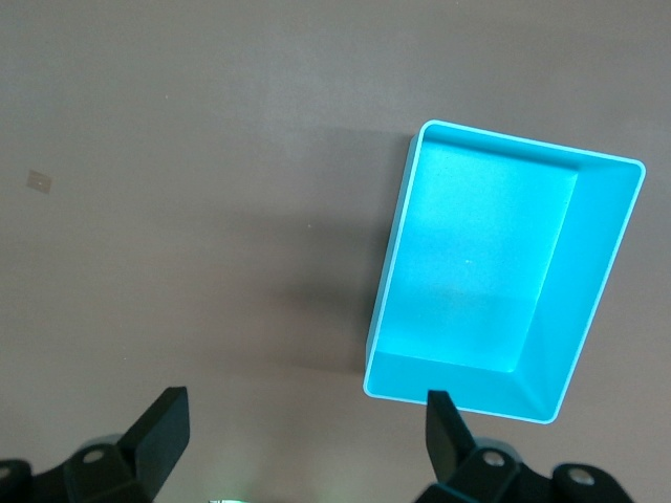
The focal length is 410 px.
Compute the depth of the point at 473,272 in camera coordinates. I need it in inches.
Depth: 21.5 inches.
What is the depth value of the point at 231,257? I need it in inches.
I'd say 21.4 inches.
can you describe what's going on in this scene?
a bright blue rectangular bin sits empty on a plain grey surface, with a soft shadow falling to its left. two black gripper fingers poke in from the bottom edge, and there's a small brownish square mark over on the left.
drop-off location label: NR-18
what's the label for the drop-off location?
the drop-off location label is NR-18.
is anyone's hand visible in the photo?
no, there's no hand in view
Looking at this photo, is the point at 48,31 or the point at 635,278 farther from where the picture was taken?
The point at 635,278 is further away.
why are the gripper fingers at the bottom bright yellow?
they're actually black, not yellow
depth of the bin near 492,272
I need it in inches.
Depth: 21.5 inches.
